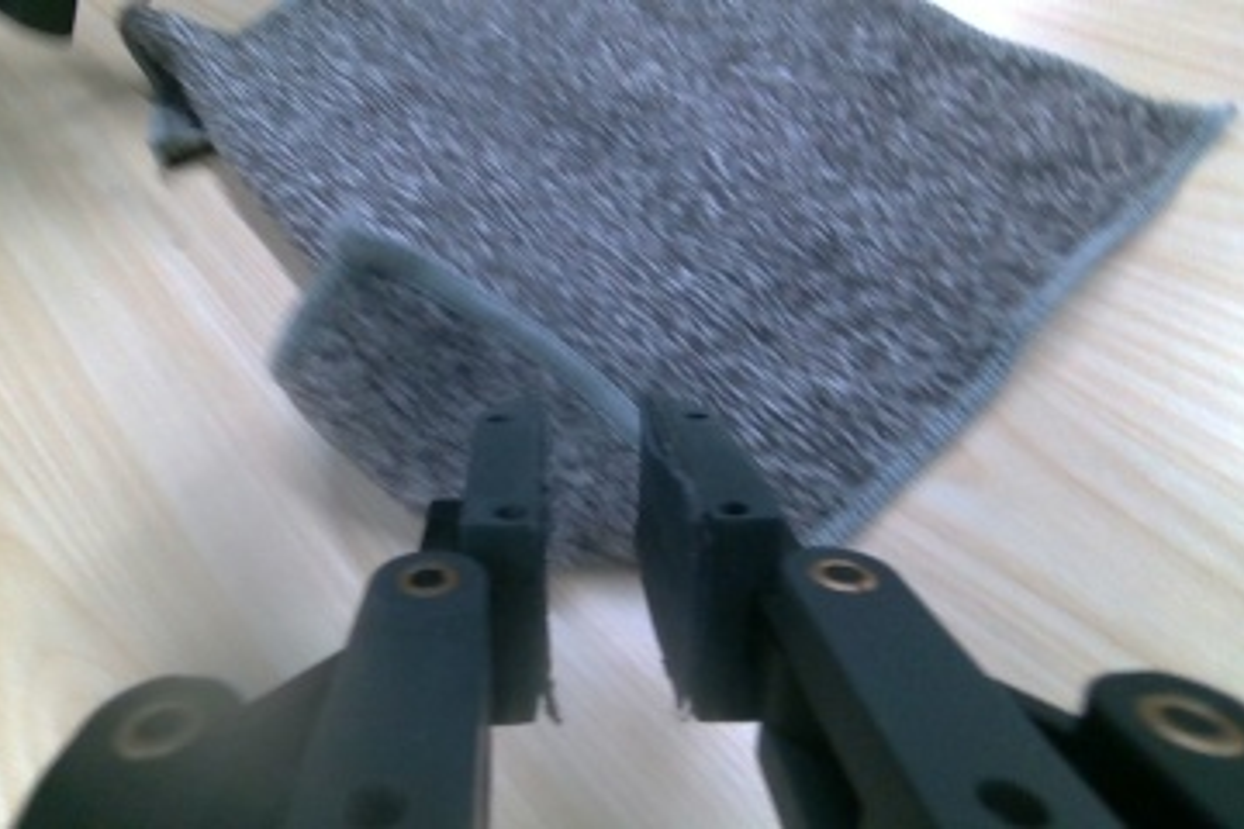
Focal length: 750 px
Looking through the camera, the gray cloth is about 7.8 inches away.
